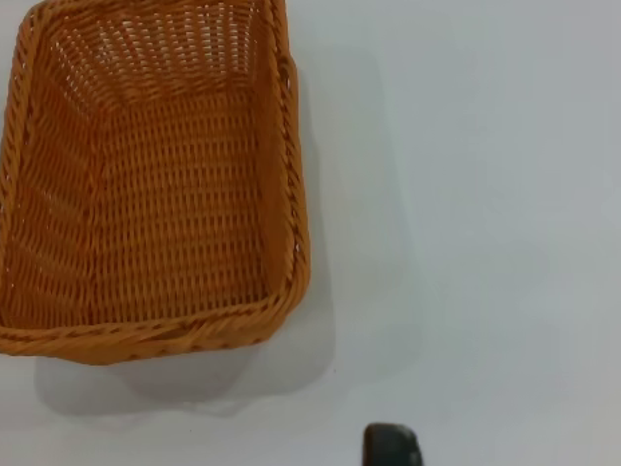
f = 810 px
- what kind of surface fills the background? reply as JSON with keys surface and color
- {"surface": "plain smooth flat surface", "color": "white"}
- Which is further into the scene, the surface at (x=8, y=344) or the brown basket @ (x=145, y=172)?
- The brown basket @ (x=145, y=172).
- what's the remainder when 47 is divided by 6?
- The remainder is 5, since 6 times 7 is 42.
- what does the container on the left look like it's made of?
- It looks like woven wicker or a plastic imitation of it.
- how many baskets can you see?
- There is one basket in view.
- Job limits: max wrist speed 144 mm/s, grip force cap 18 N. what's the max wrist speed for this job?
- 144 mm/s
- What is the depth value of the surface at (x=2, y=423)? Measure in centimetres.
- 50.3 centimeters.
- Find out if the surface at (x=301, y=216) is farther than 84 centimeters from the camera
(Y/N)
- N.
